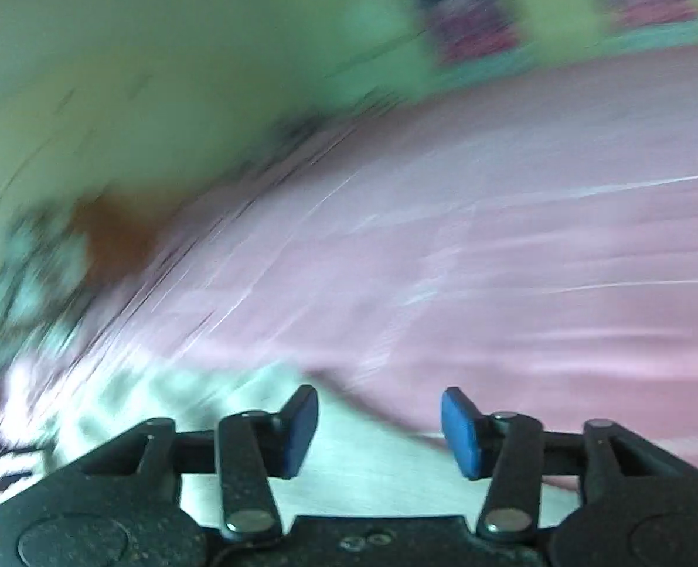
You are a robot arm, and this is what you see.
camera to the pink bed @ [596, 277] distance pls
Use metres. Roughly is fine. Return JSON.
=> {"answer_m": 0.30}
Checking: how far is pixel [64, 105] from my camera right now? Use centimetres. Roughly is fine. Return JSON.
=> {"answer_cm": 107}
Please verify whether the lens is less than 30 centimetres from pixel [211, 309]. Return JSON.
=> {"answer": false}
